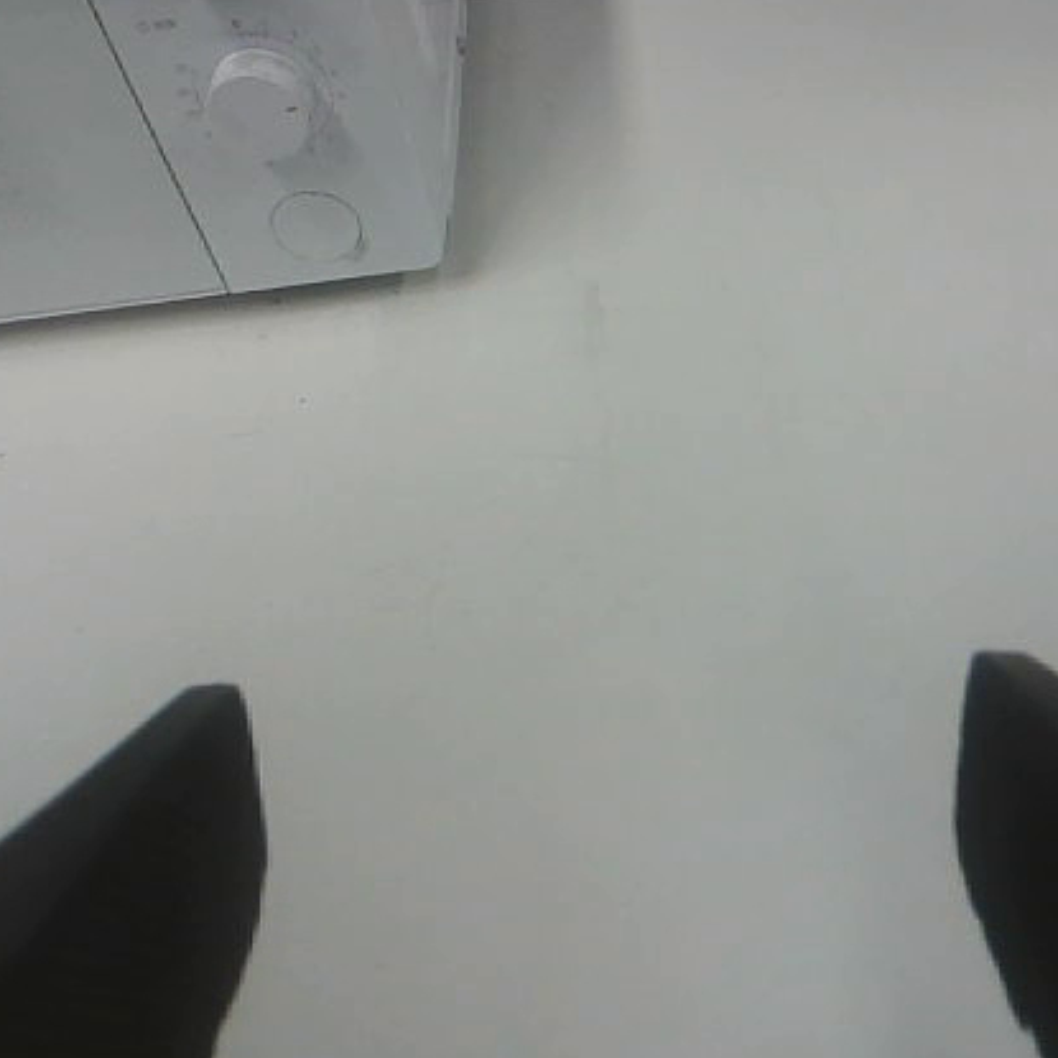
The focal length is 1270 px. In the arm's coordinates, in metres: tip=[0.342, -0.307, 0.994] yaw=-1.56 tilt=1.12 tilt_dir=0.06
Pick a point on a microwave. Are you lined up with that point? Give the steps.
Microwave: pixel (65, 85)
Going straight down, the gripper lands: below the image
Offset right in the image ≈ -0.185 m
Offset up in the image ≈ 0.335 m
Image right, in the arm's axes = (cos(yaw), sin(yaw)) = (cos(-1.56), sin(-1.56)) = (0.011, -1.000)
Image up, in the arm's axes = (-sin(yaw), cos(yaw)) = (1.000, 0.011)
Move = offset right * image right + offset up * image up = -0.185 * (0.011, -1.000) + 0.335 * (1.000, 0.011) = (0.333, 0.189) m
Goal = tip + move = (0.342, -0.307) + (0.333, 0.189) = (0.675, -0.118) m
Length of the move = sqrt(0.333^2 + 0.189^2) = 0.383 m
Lined up (within 0.02 m)? 0.383 >= 0.02, so no
